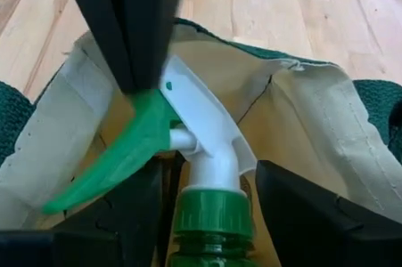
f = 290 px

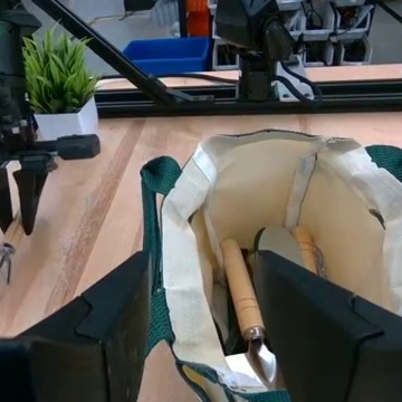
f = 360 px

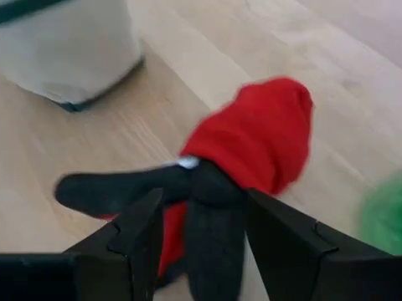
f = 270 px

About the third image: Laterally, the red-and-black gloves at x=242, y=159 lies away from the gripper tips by 2 centimetres right.
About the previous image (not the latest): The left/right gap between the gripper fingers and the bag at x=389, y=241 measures 10 centimetres right.
